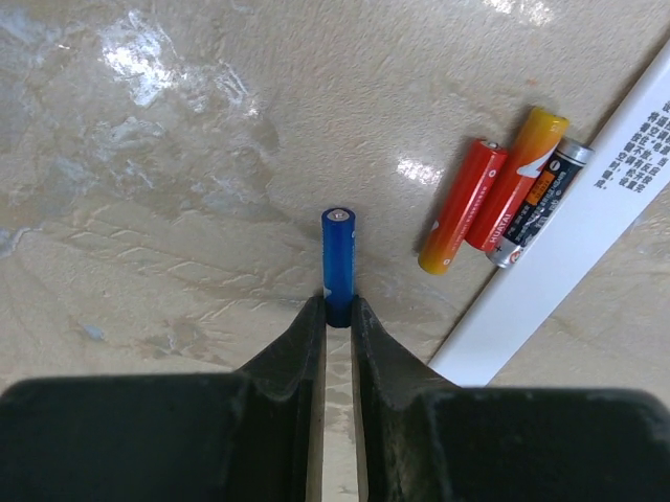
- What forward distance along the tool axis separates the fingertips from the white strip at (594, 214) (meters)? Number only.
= 0.010
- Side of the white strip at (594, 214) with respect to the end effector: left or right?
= right
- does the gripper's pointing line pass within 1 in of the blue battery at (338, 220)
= No.
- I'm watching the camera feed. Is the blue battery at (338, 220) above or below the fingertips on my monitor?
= Above.
